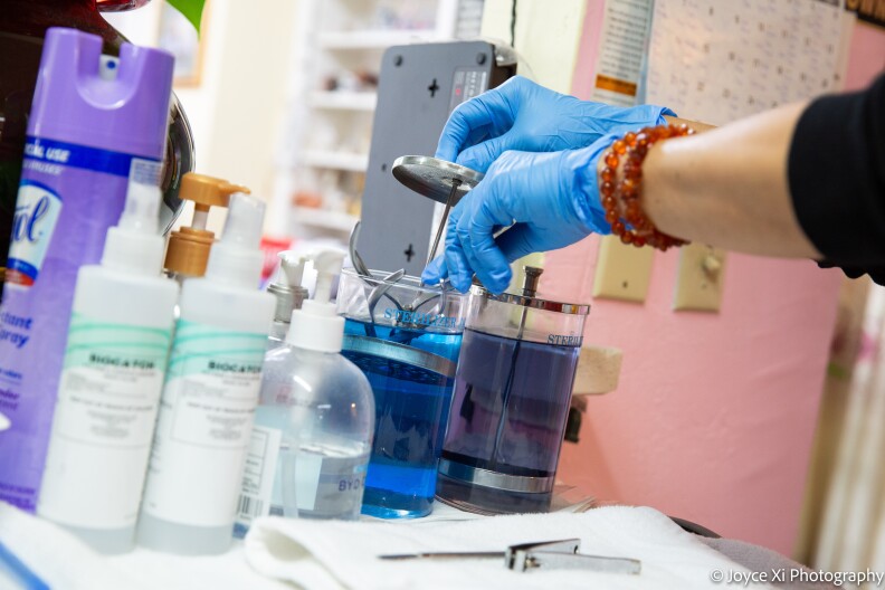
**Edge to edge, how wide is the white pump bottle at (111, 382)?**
2.1 in

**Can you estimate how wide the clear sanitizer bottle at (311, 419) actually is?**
2.8 in

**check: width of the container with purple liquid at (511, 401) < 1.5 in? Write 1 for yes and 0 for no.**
0

